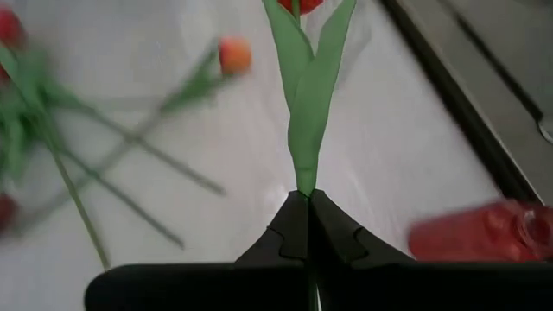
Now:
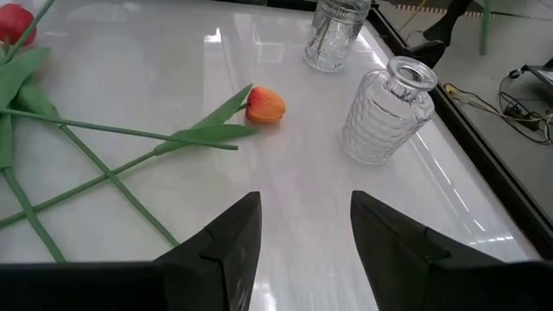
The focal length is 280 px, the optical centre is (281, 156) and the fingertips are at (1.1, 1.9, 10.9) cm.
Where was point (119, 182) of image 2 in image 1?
[142, 142]
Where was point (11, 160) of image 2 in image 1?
[65, 143]
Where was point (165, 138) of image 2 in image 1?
[164, 102]
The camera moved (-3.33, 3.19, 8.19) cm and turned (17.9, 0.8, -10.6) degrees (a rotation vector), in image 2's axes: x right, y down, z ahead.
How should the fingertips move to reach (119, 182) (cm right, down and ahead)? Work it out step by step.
In image 1: (142, 142)
Lens distortion: small
With the camera's turn undone = (142, 142) rotated by (-17.9, -0.8, 10.6) degrees = (131, 204)
Disparity in y = 204 - 182 = 22 px
Pixels from centre = 204 - 156 = 48 px
Depth = (focal length * move down - pixels from centre * move ahead) / disparity = (280 * 3.19 - 48 * 8.19) / 22 = (893.2 - 393.12) / 22 = 500.08 / 22 = 22.7 cm
Right of the camera ~ -13.3 cm
Down from the camera ~ 2.1 cm
Offset = (right, down, depth) - fingertips = (-13.3, 2.1, 22.7) - (1.1, 1.9, 10.9) = (-14.4, 0.2, 11.8) cm
Between the fingers? no
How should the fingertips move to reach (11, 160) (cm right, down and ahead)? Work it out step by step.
In image 1: (65, 143)
Lens distortion: small
With the camera's turn undone = (65, 143) rotated by (-17.9, -0.8, 10.6) degrees = (54, 190)
Disparity in x = 54 - 11 = 43 px
Pixels from centre = 54 - 281 = -227 px
Depth = (focal length * move right - pixels from centre * move ahead) / disparity = (280 * (-3.33) - (-227) * 8.19) / 43 = (-932.4 - (-1859.13)) / 43 = 926.73 / 43 = 21.6 cm
Right of the camera ~ -21.1 cm
Down from the camera ~ 0.3 cm
Offset = (right, down, depth) - fingertips = (-21.1, 0.3, 21.6) - (1.1, 1.9, 10.9) = (-22.2, -1.6, 10.7) cm
Between the fingers? no
